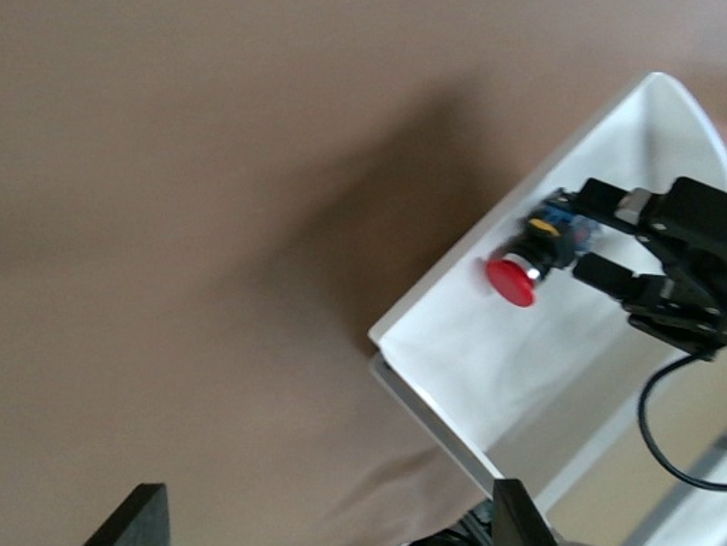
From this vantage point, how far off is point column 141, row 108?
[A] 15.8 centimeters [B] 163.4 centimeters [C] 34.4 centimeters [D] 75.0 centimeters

[C]

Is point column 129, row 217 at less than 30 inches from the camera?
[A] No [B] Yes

[B]

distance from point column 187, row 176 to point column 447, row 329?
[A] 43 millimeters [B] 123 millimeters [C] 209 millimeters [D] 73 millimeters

[C]

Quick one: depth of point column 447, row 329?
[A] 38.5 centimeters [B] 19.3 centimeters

[A]

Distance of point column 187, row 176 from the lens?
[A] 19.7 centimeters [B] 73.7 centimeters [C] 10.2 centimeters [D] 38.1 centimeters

[D]

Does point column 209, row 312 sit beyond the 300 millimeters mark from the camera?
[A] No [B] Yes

[B]

